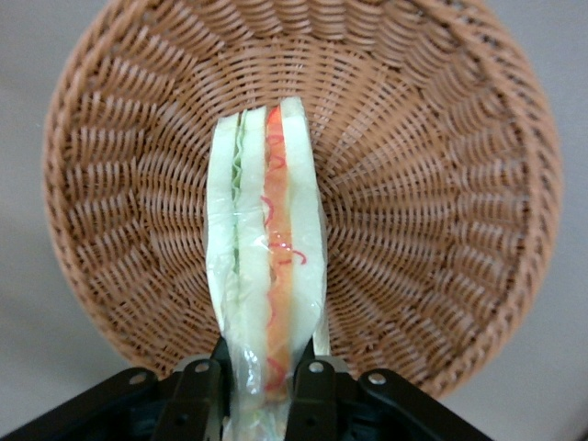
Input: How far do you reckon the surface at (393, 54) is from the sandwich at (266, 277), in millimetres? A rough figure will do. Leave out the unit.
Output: 148
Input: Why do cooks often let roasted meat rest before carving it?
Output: Resting helps the meat hold on to its juices when it is cut.
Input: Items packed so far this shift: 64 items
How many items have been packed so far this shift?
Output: So far, 64 items have been packed this shift.
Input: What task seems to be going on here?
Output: The gripper seems to be picking up or putting down a wrapped sandwich.
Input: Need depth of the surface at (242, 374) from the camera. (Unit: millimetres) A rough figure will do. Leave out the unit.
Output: 130
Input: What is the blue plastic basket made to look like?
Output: It's brown and wicker, not blue plastic.
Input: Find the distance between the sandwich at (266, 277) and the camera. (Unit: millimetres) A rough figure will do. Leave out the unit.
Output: 141
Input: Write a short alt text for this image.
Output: Gripper at a wrapped item over a round container
